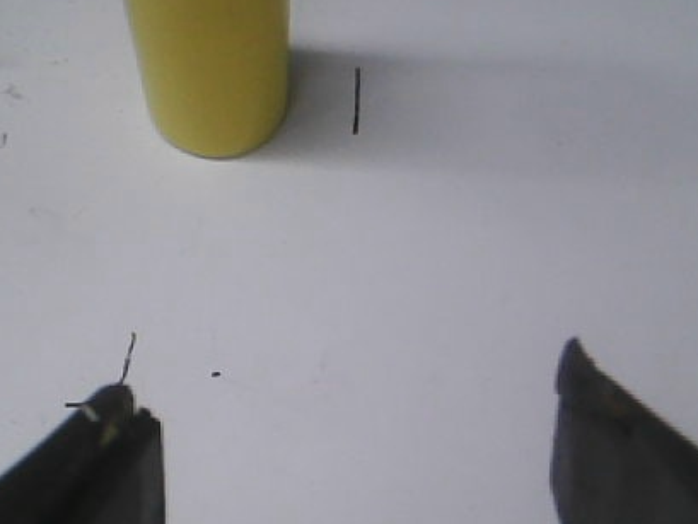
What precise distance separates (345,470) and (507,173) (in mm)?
150

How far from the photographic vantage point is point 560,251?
1.184ft

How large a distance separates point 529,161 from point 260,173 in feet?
0.40

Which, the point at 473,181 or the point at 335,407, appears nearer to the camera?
the point at 335,407

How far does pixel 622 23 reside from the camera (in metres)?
0.42

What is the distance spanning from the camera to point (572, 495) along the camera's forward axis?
0.11 meters

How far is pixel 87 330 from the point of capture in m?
0.33

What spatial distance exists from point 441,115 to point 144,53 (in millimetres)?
143

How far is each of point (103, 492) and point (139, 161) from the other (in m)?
0.28

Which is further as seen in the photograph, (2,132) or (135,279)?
(2,132)

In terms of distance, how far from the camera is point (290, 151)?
371mm

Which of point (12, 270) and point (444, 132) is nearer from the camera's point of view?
point (12, 270)

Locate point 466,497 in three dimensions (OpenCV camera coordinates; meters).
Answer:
(0.043, 0.085, 0.313)

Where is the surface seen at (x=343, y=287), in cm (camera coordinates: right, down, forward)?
(-0.2, 1.0, 34.5)

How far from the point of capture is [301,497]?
1.012 ft

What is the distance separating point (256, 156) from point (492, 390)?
0.14 meters

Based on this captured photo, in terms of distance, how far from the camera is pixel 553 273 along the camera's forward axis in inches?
14.02

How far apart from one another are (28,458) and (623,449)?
0.06 metres

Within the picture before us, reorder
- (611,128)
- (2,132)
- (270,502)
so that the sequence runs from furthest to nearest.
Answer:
(611,128)
(2,132)
(270,502)

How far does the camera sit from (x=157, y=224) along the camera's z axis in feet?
1.15

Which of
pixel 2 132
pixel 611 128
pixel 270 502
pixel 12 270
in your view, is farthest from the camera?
pixel 611 128

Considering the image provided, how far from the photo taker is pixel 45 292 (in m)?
0.33

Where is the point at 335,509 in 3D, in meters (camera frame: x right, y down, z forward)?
(-0.005, 0.088, 0.308)
